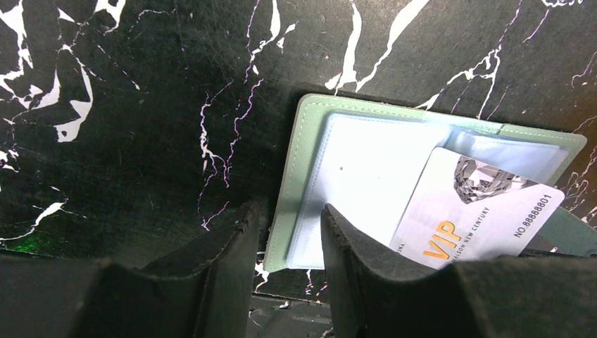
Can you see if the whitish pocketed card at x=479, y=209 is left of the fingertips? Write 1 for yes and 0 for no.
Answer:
0
